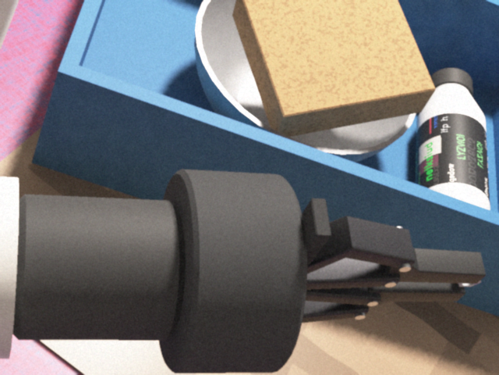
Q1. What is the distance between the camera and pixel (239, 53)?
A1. around 60.2 cm

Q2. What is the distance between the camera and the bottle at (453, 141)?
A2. around 57.7 cm

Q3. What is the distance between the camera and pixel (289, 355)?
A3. around 35.7 cm

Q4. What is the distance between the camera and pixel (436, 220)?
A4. around 50.7 cm

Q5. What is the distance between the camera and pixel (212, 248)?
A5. around 33.8 cm

